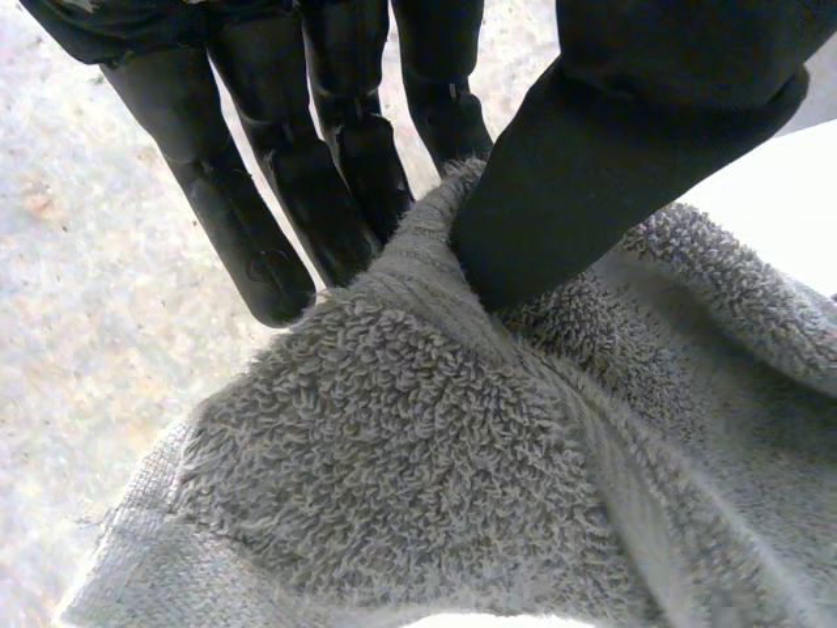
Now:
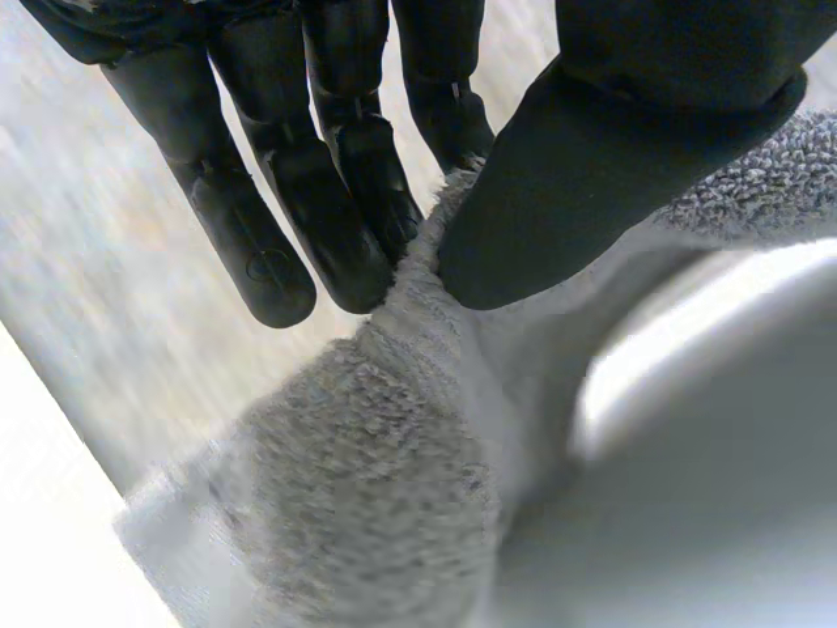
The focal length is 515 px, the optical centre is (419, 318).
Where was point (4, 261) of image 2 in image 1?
out of view
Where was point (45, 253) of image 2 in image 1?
out of view
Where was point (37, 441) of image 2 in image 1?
out of view
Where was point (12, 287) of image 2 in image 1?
out of view
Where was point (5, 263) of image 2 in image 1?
out of view
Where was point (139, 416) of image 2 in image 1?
out of view
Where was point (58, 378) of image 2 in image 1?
out of view
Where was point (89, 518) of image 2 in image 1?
out of view
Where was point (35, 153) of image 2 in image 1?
out of view
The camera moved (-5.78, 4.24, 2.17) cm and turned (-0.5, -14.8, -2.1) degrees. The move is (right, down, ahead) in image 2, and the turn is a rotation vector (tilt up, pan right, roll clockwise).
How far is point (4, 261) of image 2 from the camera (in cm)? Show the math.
In image 1: out of view, so can't triangulate
Depth by eye ≈ 53.3 cm
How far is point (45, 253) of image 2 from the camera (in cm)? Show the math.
In image 1: out of view, so can't triangulate
Depth by eye ≈ 53.9 cm
